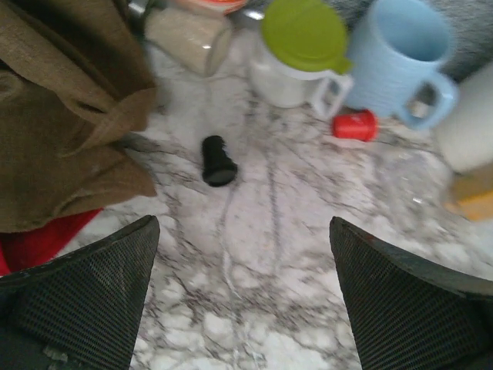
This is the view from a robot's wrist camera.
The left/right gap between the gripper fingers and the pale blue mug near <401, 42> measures 18.2cm to the right.
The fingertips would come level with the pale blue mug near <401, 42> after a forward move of 25.8cm.
